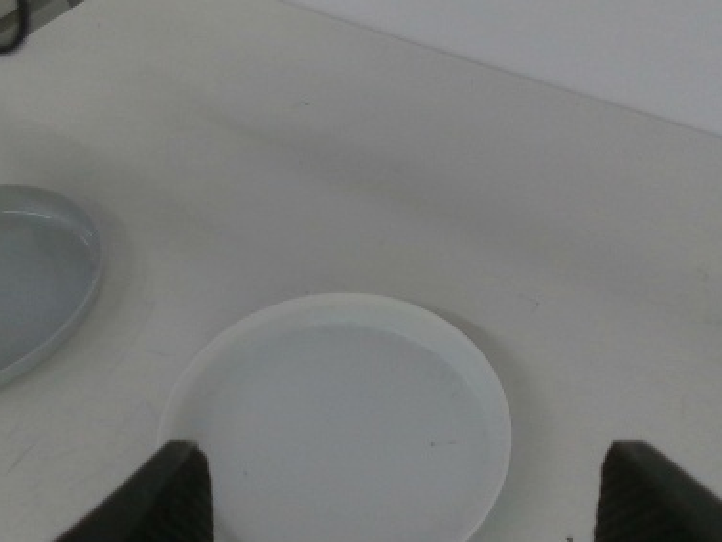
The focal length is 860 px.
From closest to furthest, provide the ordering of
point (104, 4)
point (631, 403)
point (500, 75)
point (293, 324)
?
point (631, 403) → point (293, 324) → point (500, 75) → point (104, 4)

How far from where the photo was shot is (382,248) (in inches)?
22.18

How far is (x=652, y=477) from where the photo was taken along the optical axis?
4.05 inches

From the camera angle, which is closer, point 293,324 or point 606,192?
point 293,324

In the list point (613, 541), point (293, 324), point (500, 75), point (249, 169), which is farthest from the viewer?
point (500, 75)

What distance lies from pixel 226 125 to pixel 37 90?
0.186m

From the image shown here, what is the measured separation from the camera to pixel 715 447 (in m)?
0.458

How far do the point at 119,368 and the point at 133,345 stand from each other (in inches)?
0.71

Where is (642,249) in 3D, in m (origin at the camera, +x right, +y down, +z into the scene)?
(0.179, -0.013, 0.553)

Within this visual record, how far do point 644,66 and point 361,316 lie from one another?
0.955 ft

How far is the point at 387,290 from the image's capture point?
1.779 feet

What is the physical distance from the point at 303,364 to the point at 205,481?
39.2cm

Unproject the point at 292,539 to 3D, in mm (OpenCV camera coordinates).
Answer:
(-35, 135, 436)

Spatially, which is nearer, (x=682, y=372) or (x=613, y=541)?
(x=613, y=541)

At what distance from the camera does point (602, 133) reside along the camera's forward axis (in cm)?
63.2

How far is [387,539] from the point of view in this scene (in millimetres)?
432

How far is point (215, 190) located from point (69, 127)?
6.15 inches

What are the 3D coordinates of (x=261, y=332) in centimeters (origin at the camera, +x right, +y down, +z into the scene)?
(-6.0, 3.7, 51.9)

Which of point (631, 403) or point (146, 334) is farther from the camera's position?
point (146, 334)

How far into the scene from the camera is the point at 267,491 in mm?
455

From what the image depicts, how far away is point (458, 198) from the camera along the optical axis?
591 mm

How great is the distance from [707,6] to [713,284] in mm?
188

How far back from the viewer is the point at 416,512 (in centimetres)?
44.1
